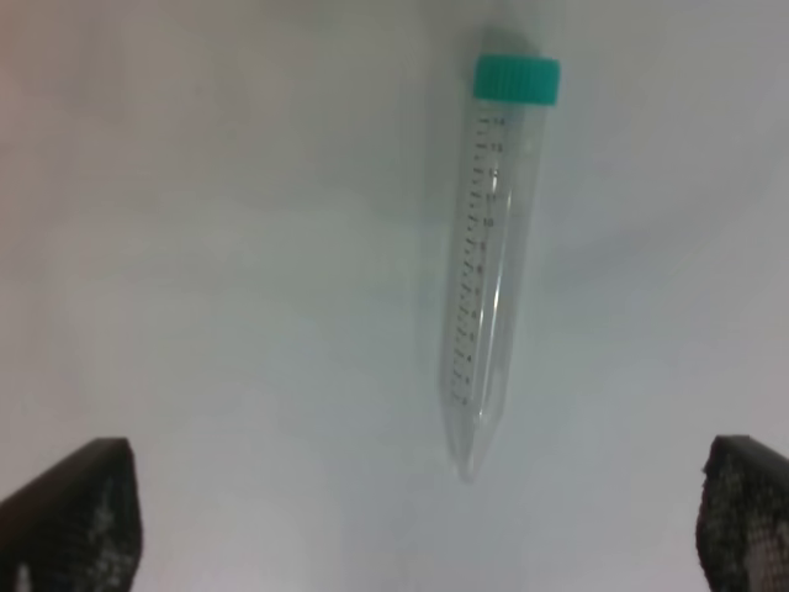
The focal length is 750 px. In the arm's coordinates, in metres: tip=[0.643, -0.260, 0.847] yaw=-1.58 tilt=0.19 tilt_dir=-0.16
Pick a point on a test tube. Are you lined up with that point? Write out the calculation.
Test tube: pixel (492, 273)
Going straight down, the gripper lands at: (383, 327)
Gap right in the image ≈ 0.031 m
Gap up in the image ≈ 0.016 m
Image right, in the arm's axes = (cos(yaw), sin(yaw)) = (cos(-1.58), sin(-1.58)) = (-0.009, -1.000)
Image up, in the arm's axes = (-sin(yaw), cos(yaw)) = (1.000, -0.009)
Move = gap right * image right + gap up * image up = 0.031 * (-0.009, -1.000) + 0.016 * (1.000, -0.009) = (0.016, -0.031) m
Target = tip + move = (0.643, -0.260) + (0.016, -0.031) = (0.659, -0.291) m
Distance to move = sqrt(0.016^2 + (-0.031)^2) = 0.035 m
Lined up (within 0.02 m)? 0.035 >= 0.02, so no
